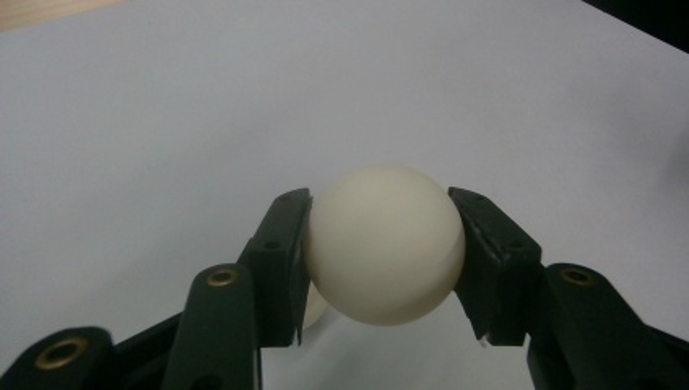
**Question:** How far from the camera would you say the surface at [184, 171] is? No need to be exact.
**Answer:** approximately 0.20 m

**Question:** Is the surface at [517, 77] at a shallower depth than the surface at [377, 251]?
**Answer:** no

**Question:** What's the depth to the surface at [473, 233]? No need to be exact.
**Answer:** approximately 0.07 m

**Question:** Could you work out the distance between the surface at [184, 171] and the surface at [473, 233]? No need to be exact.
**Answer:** approximately 0.18 m

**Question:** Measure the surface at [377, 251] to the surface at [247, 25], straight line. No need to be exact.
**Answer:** approximately 0.28 m

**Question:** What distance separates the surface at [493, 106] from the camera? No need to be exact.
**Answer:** approximately 0.27 m

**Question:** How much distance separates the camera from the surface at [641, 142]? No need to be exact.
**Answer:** approximately 0.28 m

